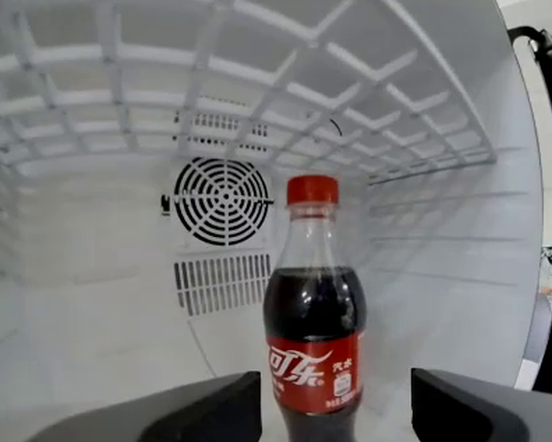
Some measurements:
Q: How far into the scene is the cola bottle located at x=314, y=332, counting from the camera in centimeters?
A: About 10.4 cm.
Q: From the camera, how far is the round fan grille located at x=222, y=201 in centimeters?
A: About 18.7 cm.
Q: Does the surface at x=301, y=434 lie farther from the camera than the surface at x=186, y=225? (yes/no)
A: No.
